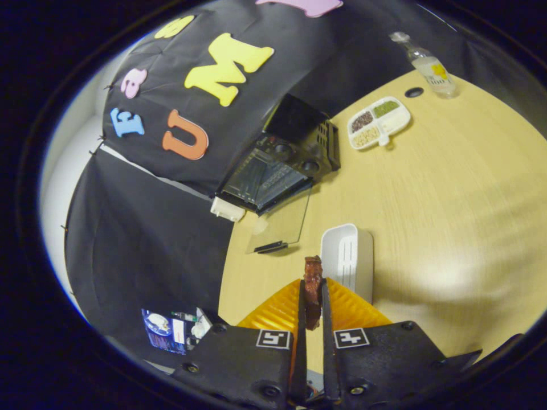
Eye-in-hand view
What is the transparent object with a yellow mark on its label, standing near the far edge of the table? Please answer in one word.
Bottle

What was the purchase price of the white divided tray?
Cannot be determined from the photo.

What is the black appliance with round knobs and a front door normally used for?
Heating or cooking food.

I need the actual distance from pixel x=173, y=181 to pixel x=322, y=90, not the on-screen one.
About 111 centimeters

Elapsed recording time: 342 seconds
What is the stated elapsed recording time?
The stated elapsed recording time is 342 seconds.

